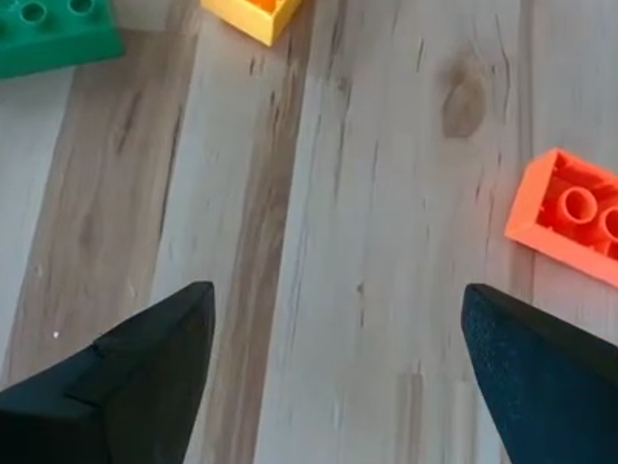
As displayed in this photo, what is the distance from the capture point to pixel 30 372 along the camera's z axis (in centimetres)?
16.7

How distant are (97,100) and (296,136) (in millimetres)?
76

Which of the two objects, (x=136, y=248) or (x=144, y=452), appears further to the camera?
(x=136, y=248)

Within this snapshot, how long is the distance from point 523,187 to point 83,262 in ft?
0.540

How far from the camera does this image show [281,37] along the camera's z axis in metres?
0.198

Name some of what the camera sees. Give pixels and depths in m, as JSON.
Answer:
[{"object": "green block", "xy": [14, 17], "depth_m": 0.167}, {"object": "red block", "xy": [607, 225], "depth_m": 0.183}]

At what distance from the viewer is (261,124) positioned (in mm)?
191

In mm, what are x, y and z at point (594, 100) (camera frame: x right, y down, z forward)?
(120, -55, 209)

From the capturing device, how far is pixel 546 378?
0.078 metres

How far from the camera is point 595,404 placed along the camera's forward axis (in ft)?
0.223

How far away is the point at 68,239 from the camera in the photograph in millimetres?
175

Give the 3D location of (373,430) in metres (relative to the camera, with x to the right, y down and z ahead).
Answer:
(0.023, 0.070, 0.177)

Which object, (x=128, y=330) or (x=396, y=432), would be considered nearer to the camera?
(x=128, y=330)

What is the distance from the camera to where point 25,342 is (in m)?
0.168

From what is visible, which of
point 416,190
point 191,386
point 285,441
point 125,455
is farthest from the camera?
point 416,190

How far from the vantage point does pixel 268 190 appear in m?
0.187

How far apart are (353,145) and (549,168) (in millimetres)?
71

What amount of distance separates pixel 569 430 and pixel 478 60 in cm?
16.9
